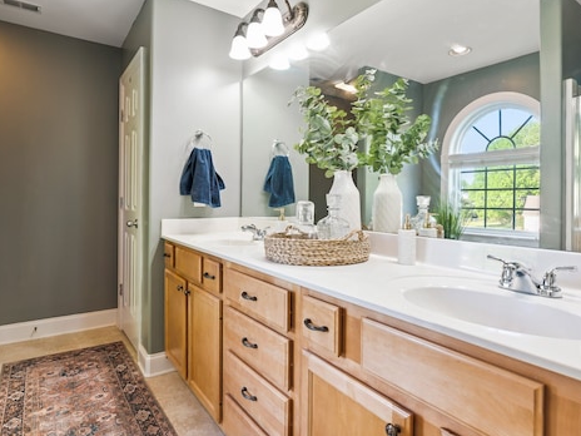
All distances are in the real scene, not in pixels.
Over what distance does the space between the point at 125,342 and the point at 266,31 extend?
237 cm

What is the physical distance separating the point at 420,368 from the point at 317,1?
5.89 feet

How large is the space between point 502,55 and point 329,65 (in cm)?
88

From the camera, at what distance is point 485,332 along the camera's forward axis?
0.68m

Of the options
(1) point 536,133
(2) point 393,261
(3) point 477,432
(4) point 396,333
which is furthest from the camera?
(2) point 393,261

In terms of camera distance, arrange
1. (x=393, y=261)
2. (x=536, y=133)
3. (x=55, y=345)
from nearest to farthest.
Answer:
(x=536, y=133) < (x=393, y=261) < (x=55, y=345)

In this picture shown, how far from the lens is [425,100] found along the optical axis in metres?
1.38

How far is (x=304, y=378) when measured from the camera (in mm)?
1109

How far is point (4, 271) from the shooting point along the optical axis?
2.71m

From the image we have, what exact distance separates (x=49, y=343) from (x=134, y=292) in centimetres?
80

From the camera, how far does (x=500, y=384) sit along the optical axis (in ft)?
2.11

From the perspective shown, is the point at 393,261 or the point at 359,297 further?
the point at 393,261

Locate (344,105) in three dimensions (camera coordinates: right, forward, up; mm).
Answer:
(259, 1723, 536)

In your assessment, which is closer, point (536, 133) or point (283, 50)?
point (536, 133)

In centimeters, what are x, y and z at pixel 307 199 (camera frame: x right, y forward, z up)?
(10, 209, 11)

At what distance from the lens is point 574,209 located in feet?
3.34

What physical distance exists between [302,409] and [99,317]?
2542mm

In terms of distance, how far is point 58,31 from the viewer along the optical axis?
2.79m

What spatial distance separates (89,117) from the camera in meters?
2.96

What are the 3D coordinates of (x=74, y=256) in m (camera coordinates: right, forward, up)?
(-1.75, 2.97, -0.30)

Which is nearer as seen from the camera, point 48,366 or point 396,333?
point 396,333

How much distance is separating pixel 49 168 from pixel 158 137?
1.22 meters

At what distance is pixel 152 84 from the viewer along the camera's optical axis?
2.24m
